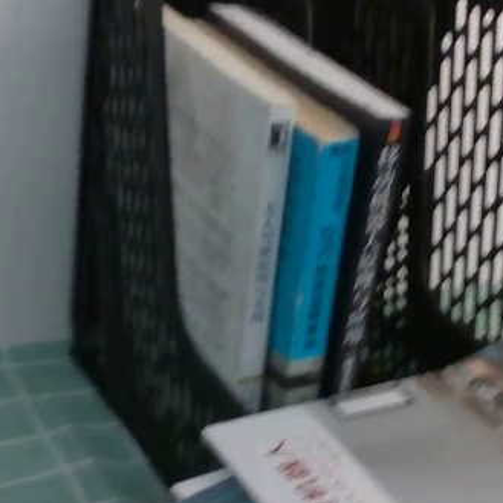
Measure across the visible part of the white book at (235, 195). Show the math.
Physical span: about 15.5 cm
Opposite edges: (228, 48), (245, 404)
Apparent span = sqrt((245 - 228)^2 + (404 - 48)^2) = 356 px
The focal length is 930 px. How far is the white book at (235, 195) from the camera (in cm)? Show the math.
Distance from the camera = focal length * physical span / apparent span = 930 * 15.5 / 356 = 40.5 cm
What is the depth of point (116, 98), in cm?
50.1
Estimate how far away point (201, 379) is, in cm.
45.7
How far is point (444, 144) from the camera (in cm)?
59.8
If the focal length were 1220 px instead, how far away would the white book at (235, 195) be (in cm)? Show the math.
Distance from the camera = focal length * physical span / apparent span = 1220 * 15.5 / 356 = 53.1 cm
